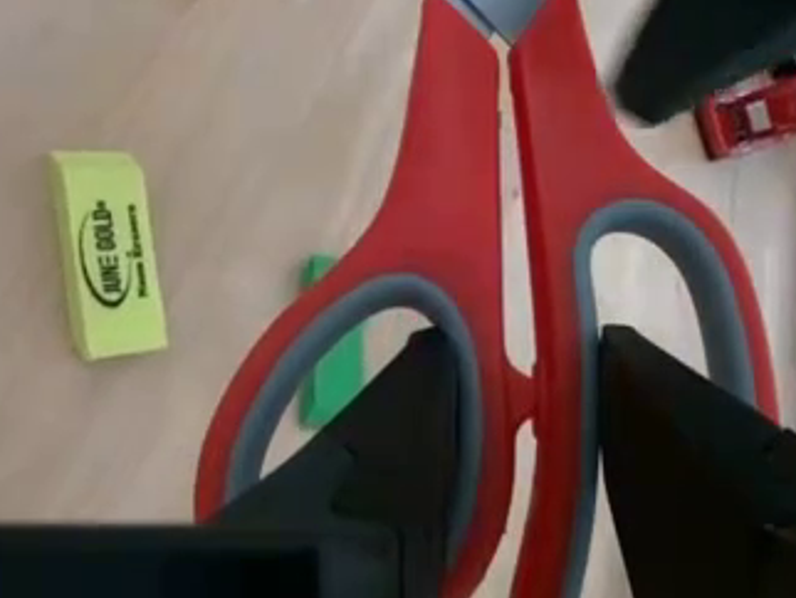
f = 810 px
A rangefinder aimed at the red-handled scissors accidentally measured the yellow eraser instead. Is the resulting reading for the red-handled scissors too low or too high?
too high
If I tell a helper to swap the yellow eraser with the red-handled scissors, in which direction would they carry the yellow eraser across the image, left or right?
right
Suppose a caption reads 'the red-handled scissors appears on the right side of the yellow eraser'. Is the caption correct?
yes
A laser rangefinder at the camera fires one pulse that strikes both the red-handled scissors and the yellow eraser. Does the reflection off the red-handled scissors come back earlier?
yes
